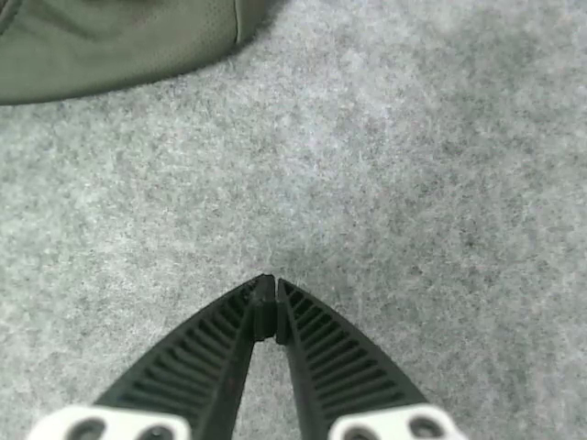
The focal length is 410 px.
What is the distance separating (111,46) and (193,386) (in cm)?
10.8

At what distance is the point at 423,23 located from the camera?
0.478 ft

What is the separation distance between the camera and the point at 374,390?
8.5 cm

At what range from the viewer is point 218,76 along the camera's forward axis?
0.147 metres

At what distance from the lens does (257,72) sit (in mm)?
146

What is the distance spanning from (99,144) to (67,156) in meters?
0.012

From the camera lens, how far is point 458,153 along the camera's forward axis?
0.140 m

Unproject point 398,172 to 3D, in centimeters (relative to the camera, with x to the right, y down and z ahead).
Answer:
(3.3, -1.6, 14.0)

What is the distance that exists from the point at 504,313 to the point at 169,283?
0.111 m

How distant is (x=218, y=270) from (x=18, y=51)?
95 millimetres

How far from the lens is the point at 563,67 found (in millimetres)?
142

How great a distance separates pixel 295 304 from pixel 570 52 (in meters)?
0.127

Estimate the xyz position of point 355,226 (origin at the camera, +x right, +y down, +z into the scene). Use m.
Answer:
(0.018, 0.002, 0.139)

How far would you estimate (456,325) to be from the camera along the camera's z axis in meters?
0.134

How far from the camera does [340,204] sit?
14.0 cm

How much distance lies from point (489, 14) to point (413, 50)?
0.097ft

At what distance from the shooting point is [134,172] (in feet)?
0.472

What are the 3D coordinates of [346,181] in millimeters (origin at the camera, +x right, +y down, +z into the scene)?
(15, -13, 141)
